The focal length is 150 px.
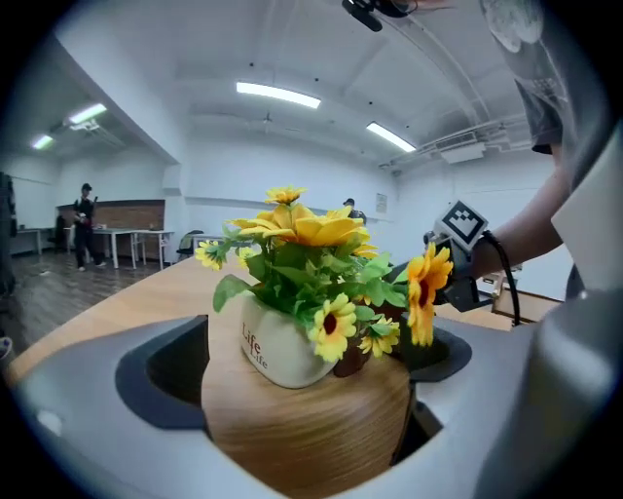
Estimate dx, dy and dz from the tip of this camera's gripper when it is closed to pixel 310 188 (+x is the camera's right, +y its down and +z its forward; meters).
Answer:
(-0.038, -1.395, 3.182)

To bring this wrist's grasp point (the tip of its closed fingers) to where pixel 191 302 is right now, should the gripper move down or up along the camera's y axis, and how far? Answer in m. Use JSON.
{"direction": "down", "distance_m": 0.056}

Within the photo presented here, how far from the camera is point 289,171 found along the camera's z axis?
3.07 meters

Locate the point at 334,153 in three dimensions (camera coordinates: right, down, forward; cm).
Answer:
(58.2, -233.7, 332.6)

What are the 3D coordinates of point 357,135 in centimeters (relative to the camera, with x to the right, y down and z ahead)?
(108.2, -256.9, 287.0)

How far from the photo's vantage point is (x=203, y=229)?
8.953ft

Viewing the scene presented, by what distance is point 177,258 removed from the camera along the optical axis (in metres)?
2.43

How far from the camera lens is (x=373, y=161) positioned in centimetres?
371.5

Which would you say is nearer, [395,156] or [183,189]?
[183,189]

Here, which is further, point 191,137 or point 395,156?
point 395,156

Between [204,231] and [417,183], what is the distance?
552.1 centimetres

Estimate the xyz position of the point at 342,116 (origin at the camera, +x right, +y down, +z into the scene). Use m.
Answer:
(0.618, -2.598, 2.343)

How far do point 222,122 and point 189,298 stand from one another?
3788mm

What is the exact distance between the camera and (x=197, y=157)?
234.6 cm

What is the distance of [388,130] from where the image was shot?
2.03 metres

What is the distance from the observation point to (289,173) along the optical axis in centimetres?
308.3

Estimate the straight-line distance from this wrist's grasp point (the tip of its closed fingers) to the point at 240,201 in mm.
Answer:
3353

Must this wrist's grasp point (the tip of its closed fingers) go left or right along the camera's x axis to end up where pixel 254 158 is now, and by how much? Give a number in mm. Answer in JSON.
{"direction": "left", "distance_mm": 1233}

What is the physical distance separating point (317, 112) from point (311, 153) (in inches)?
37.95

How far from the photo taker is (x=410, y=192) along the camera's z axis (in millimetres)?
3683

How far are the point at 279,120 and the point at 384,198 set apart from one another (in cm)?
344.7

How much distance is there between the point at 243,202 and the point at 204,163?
121.4 centimetres

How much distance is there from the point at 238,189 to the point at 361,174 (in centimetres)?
312.0

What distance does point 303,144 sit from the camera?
10.012ft
